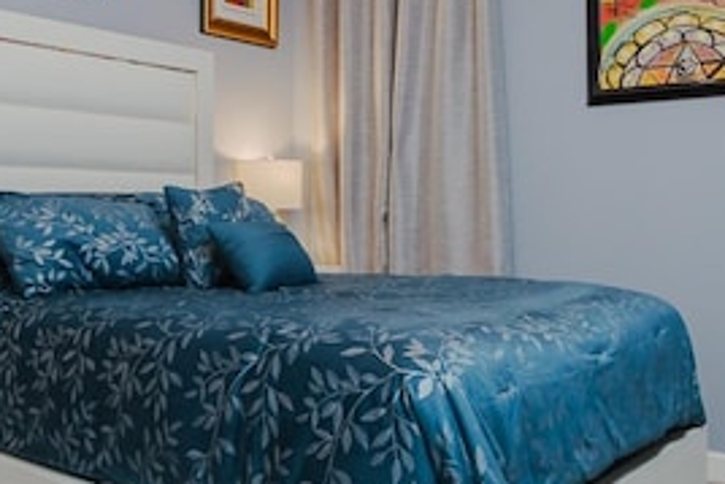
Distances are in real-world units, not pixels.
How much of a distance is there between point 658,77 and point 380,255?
139 cm

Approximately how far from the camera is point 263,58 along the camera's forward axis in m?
4.19

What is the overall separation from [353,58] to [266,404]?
112 inches

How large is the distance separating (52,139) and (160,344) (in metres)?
1.55

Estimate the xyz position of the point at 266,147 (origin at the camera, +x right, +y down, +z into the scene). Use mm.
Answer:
(-494, -479, 4205)

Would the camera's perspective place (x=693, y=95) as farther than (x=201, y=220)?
Yes

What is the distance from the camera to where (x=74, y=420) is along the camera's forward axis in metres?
1.81

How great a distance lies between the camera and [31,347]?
1.92 metres

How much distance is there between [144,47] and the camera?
3.33 meters

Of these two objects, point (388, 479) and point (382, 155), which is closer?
point (388, 479)

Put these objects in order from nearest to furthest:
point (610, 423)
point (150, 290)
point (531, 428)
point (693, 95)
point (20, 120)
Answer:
point (531, 428)
point (610, 423)
point (150, 290)
point (20, 120)
point (693, 95)

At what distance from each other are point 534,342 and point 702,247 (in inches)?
72.7

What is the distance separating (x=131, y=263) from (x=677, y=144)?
2138mm

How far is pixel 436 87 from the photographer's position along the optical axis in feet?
12.5

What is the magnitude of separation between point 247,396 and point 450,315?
0.50m

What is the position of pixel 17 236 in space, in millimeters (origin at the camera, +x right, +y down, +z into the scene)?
(-945, -13, 2203)

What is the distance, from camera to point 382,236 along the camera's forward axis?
401 centimetres

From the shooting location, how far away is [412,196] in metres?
3.92

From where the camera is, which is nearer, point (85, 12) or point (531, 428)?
point (531, 428)

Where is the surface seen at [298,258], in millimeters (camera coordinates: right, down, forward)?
(-205, 46, 2607)

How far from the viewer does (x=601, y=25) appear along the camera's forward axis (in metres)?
3.50

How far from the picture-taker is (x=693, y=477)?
2.48 meters

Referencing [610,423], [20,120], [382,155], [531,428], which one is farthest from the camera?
[382,155]
